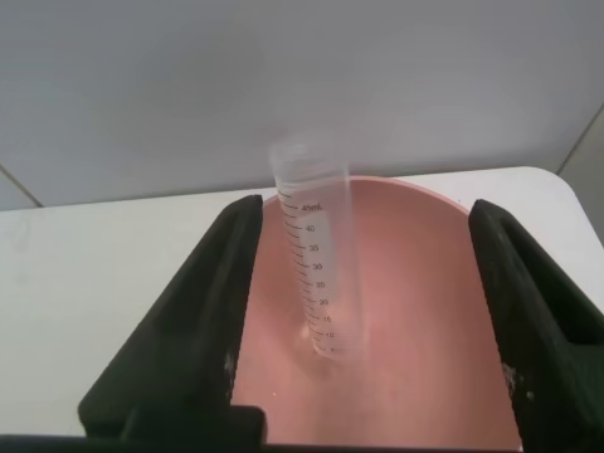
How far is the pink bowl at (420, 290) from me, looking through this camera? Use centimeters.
21.4 cm
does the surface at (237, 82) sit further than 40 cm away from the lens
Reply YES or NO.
NO
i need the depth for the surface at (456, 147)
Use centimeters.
28.2 cm
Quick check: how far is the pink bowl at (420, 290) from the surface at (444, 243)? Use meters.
0.031 m
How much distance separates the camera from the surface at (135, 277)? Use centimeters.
26.3 cm
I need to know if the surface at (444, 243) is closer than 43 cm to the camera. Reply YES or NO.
YES
